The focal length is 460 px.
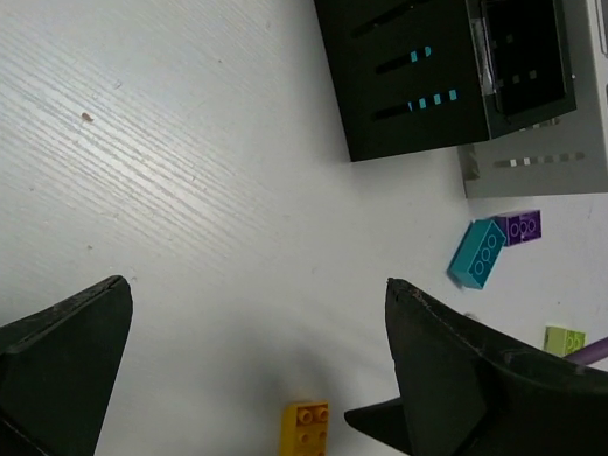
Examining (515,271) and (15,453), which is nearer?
(15,453)

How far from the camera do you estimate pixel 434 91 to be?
1.002 ft

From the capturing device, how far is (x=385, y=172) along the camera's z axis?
1.363 feet

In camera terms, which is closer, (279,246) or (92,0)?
(92,0)

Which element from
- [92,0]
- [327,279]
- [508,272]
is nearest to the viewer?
[92,0]

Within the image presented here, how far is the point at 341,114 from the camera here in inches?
15.09

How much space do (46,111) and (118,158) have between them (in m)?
0.05

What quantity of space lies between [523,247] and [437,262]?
0.15 metres

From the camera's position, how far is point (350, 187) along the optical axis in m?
0.39

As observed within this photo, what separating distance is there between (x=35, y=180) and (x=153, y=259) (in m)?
0.09

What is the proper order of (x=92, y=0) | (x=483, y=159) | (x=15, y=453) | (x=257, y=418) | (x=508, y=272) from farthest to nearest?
(x=508, y=272) → (x=483, y=159) → (x=257, y=418) → (x=92, y=0) → (x=15, y=453)

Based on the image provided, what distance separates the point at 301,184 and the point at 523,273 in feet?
1.06

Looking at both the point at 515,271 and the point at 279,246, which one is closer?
the point at 279,246

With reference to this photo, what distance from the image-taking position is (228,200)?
32.7 cm

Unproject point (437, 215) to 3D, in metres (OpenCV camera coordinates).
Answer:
(0.129, -0.012, 0.455)

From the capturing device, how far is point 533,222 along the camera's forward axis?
51.2 cm

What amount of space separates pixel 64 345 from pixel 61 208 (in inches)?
7.60

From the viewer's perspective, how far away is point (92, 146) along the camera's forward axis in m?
0.27

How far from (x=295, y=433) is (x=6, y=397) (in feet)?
0.97

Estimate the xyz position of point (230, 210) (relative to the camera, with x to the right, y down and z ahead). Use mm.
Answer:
(-53, -13, 328)

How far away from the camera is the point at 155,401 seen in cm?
29.7

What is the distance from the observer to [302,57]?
36.3cm

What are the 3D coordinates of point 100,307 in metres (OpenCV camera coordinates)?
(-0.055, 0.021, 0.120)
